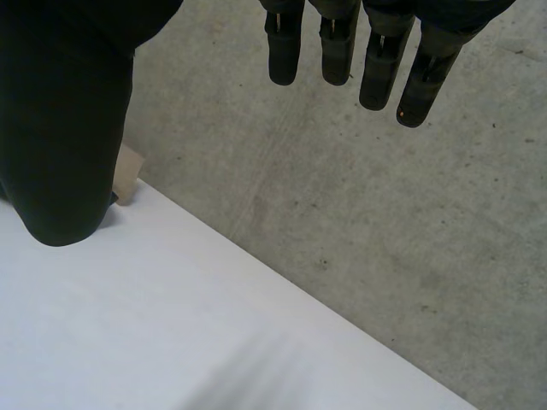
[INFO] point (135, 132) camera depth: 34.0 inches.
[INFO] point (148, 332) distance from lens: 15.4 inches.
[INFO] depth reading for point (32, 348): 12.1 inches.
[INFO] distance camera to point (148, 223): 25.4 inches.
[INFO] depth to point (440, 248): 24.0 inches.
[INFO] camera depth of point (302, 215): 27.8 inches.
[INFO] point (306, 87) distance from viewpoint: 27.1 inches.
